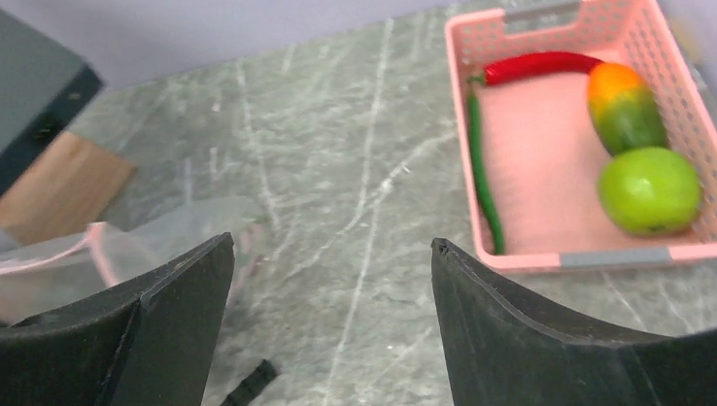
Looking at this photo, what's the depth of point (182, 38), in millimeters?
That's 613mm.
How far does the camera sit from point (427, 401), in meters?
0.401m, roughly.
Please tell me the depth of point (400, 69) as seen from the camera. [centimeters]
That's 57.1cm.
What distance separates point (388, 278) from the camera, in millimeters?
Somewhere near 457mm.
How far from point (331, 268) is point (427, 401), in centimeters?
I get 16.5cm.
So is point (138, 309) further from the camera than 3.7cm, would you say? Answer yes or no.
Yes
